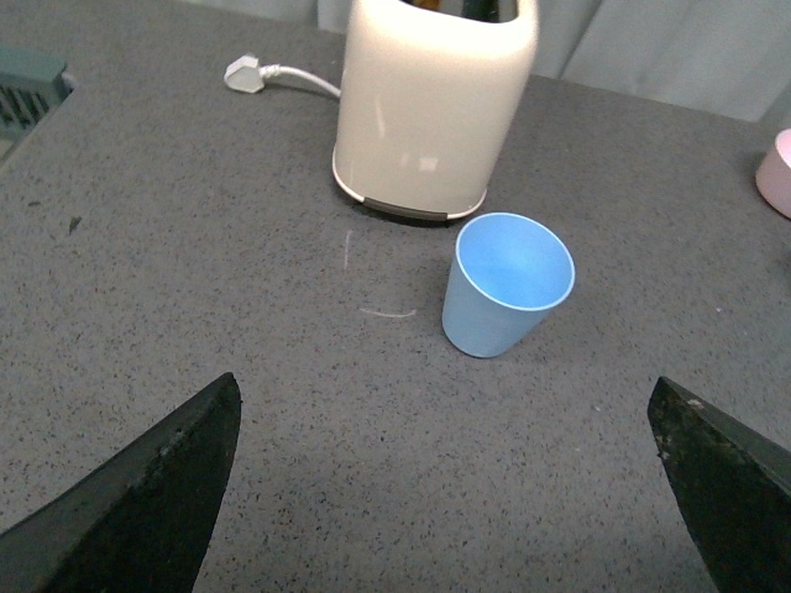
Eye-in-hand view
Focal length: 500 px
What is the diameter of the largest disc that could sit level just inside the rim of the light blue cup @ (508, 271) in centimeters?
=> 7.5 centimetres
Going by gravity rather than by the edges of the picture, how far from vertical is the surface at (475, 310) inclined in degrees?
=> 9°
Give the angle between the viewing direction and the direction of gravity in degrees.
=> 37°
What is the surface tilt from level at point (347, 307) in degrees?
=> 0°
